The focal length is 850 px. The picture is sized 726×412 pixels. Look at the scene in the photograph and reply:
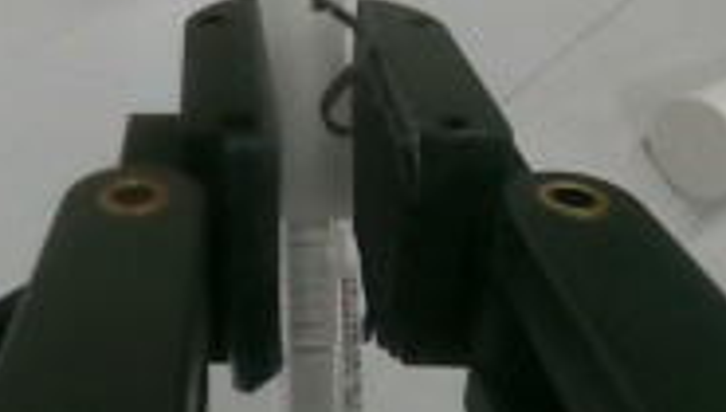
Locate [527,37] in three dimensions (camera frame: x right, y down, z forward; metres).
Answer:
(0.041, -0.044, 0.223)

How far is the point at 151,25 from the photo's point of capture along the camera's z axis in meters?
0.190

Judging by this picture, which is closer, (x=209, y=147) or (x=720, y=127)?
(x=209, y=147)

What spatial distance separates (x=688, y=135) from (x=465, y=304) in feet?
0.444

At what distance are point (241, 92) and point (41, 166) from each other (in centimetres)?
9.5

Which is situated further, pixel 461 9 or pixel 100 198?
pixel 461 9

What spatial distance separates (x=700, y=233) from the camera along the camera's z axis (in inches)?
8.47

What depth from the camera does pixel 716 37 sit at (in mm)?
245

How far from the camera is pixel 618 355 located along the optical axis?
0.065m

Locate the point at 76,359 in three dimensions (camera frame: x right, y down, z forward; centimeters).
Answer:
(-2.0, 1.1, 5.9)

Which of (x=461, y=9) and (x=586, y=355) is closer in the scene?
(x=586, y=355)

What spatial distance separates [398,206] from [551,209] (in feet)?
0.049

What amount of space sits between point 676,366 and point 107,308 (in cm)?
4.2

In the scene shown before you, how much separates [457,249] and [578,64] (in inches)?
5.88

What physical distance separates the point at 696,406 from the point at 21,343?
0.047 metres

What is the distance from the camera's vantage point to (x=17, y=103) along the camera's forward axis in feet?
0.564

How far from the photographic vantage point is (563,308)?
7.1 centimetres

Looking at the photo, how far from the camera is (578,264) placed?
0.074m

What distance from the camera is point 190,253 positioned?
7.1 cm

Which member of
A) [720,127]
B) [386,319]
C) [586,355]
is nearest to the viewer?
[586,355]

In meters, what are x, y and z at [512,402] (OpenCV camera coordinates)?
(0.014, 0.019, 0.086)

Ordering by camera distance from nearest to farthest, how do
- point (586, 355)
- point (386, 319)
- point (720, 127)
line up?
point (586, 355) → point (386, 319) → point (720, 127)

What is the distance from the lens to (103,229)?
72 millimetres
